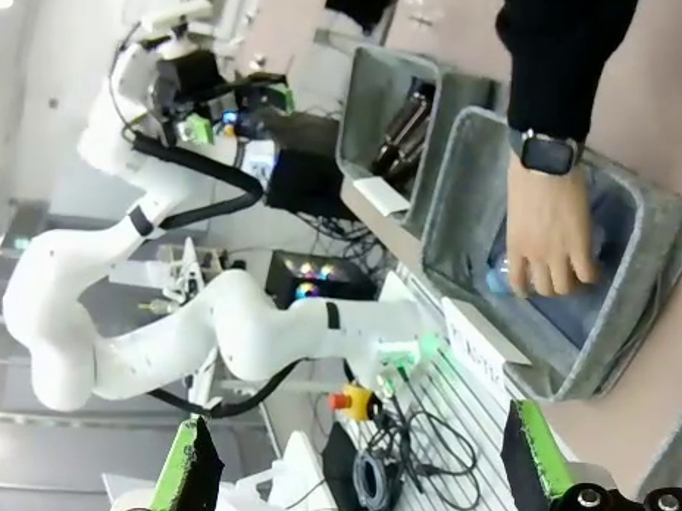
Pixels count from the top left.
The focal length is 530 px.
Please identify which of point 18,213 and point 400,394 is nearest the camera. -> point 400,394
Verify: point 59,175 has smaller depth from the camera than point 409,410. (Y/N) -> N
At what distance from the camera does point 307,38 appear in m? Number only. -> 1.88
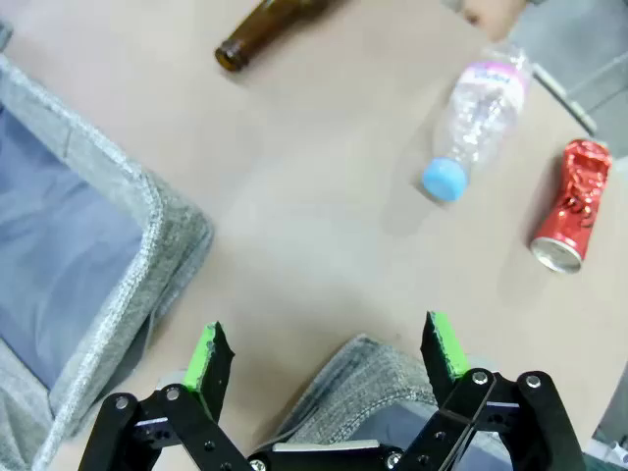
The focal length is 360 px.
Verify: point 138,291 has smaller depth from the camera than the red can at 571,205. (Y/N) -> Y
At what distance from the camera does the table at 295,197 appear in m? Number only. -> 0.26
